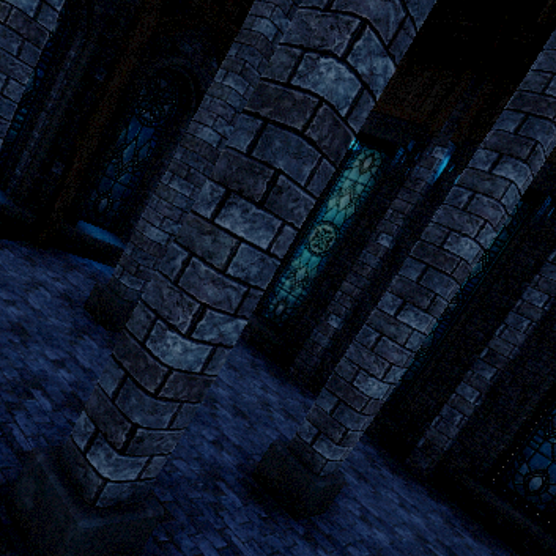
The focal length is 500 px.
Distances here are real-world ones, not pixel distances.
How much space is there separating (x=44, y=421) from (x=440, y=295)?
13.1ft

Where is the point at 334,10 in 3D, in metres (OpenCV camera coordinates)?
(0.26, -1.35, 2.74)

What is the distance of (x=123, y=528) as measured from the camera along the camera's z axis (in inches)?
117

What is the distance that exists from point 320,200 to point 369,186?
117cm

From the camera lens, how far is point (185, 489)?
459 centimetres

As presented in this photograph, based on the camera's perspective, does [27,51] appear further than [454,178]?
No

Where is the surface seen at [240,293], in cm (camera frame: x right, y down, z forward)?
(-23, 10, 290)

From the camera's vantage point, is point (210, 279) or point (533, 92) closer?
point (210, 279)

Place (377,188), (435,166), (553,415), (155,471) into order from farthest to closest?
(377,188), (435,166), (553,415), (155,471)

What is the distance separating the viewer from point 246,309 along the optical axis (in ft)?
9.87

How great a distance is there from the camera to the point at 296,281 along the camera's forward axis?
12230 mm

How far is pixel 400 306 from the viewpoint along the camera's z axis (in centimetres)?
536

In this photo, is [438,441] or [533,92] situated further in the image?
[438,441]

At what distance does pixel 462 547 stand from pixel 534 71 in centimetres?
614

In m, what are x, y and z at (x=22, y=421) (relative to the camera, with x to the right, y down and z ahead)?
(-2.25, 1.26, 4.08)

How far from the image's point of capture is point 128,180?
11513 millimetres

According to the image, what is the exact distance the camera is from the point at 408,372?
10.4 meters

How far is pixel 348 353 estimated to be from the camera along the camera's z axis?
550 centimetres

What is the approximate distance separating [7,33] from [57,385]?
11.8 feet

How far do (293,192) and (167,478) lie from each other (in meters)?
3.16

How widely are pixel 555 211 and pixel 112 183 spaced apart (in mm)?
8708

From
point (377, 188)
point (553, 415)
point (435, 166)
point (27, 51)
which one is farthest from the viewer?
point (377, 188)

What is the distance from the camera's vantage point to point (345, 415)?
17.5ft
